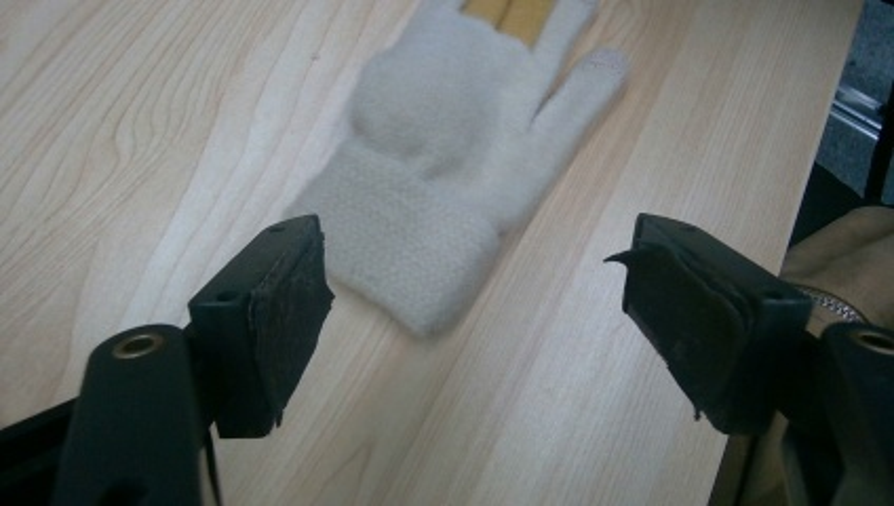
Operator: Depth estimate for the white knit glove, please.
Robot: I'd estimate 0.19 m.
